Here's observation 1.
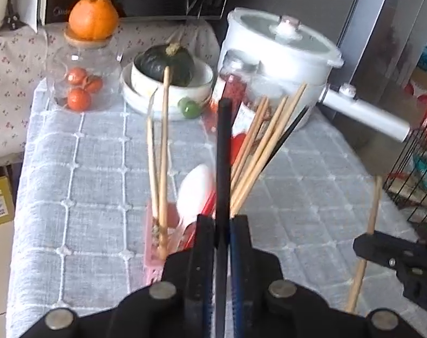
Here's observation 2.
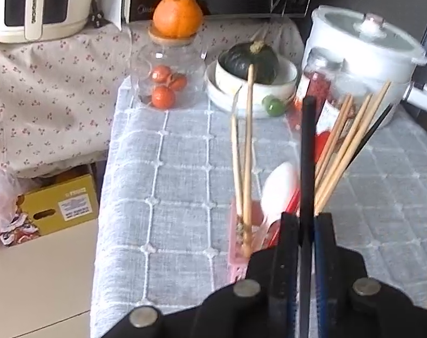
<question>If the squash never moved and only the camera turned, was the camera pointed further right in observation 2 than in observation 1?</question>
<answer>no</answer>
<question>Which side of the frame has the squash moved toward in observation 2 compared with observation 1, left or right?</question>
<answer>right</answer>
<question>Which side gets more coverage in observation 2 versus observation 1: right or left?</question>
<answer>left</answer>
